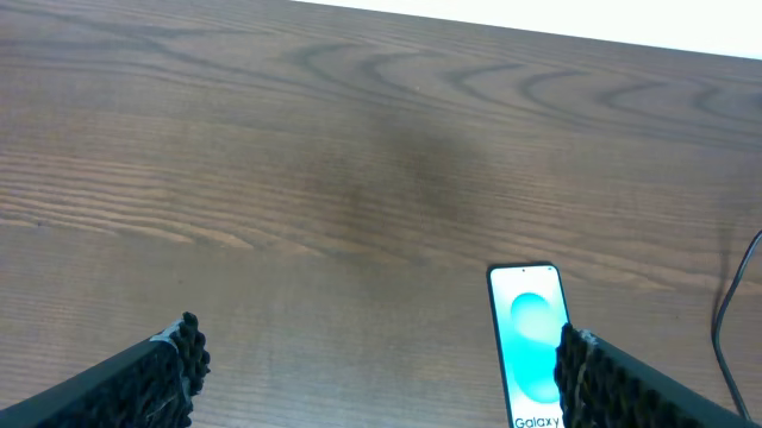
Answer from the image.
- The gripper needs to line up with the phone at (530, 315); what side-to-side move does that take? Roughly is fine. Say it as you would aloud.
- Right: fifteen centimetres.
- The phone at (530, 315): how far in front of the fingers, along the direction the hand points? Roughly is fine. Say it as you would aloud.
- Twenty-three centimetres.
